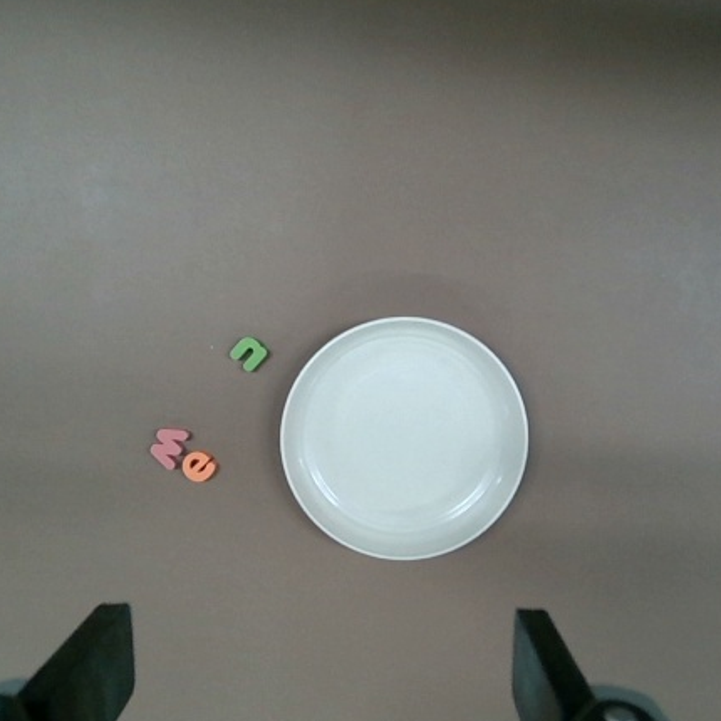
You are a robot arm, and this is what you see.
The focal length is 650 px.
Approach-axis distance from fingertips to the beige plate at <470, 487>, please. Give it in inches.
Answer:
15 in from the fingertips.
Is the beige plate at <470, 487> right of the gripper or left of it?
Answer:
I'm going with right.
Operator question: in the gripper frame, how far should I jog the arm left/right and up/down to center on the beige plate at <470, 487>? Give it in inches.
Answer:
Move 4 in right and 3 in down.
